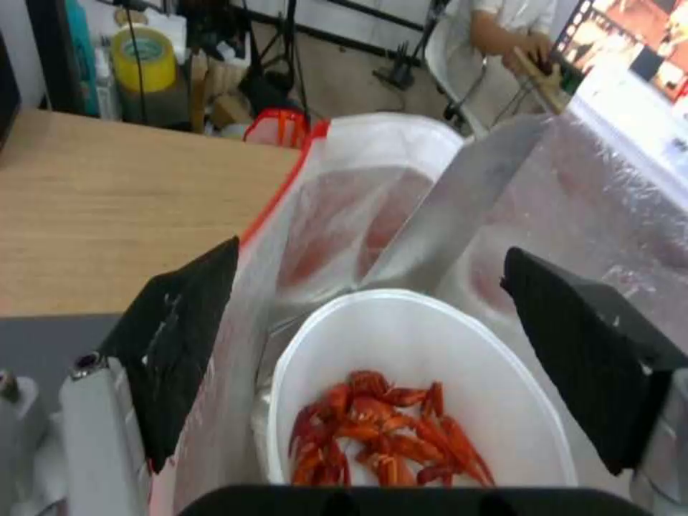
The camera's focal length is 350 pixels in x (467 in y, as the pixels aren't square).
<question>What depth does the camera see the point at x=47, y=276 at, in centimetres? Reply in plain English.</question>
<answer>Estimated at 38.6 centimetres.</answer>
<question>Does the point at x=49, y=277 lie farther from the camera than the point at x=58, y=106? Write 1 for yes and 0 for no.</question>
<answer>0</answer>
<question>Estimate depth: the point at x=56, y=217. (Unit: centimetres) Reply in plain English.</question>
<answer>42.5 centimetres or so.</answer>
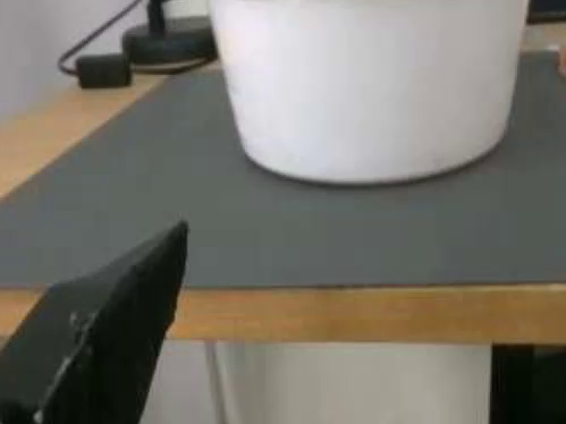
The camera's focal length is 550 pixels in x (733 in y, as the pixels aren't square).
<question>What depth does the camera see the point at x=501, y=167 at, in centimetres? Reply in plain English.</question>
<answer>Estimated at 34.5 centimetres.</answer>
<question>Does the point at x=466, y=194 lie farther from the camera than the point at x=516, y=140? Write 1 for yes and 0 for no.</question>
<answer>0</answer>
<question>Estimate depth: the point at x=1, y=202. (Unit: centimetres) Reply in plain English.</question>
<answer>39.4 centimetres or so.</answer>
